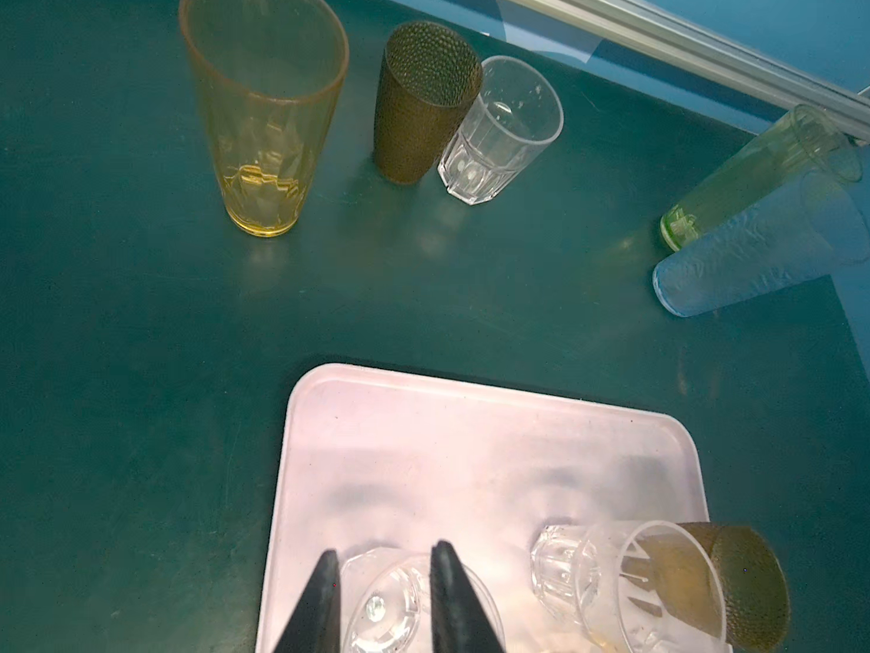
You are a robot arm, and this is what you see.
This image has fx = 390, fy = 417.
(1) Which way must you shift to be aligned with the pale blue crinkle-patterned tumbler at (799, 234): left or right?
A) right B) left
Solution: A
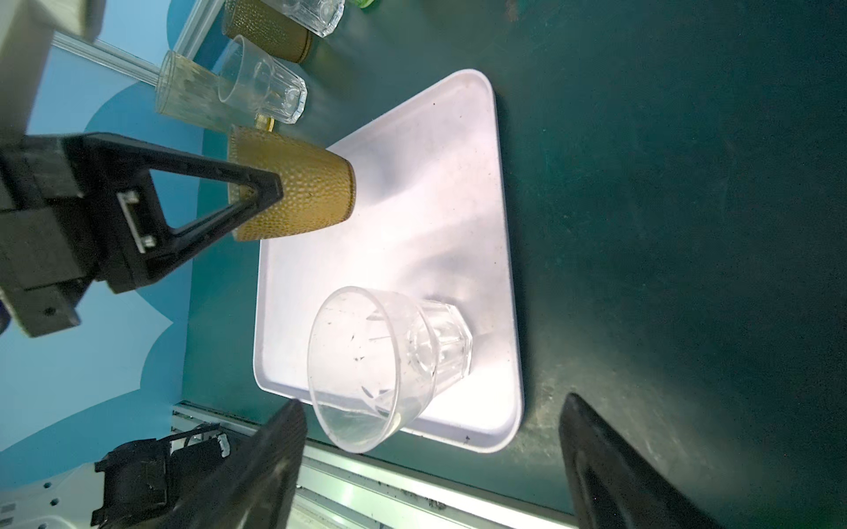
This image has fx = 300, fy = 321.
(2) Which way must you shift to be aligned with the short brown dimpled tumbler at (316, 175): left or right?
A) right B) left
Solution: B
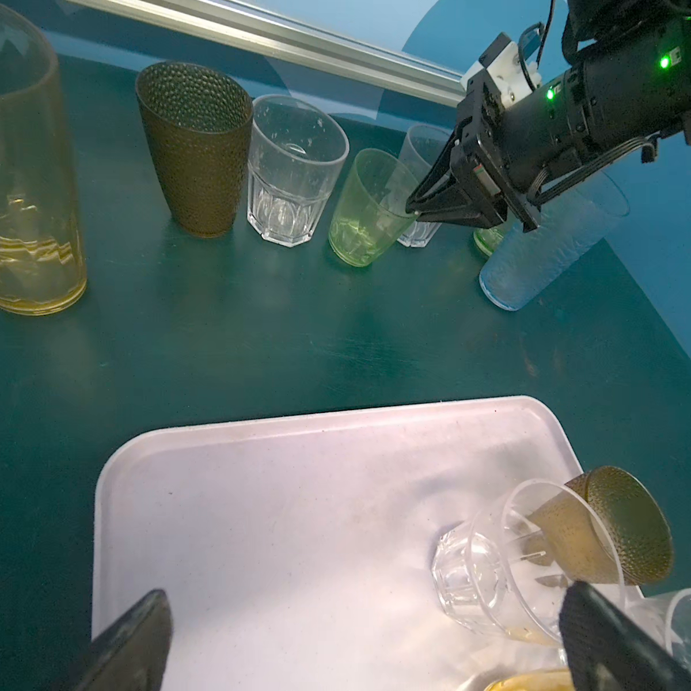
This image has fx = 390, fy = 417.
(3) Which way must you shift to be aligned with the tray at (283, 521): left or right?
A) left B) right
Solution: A
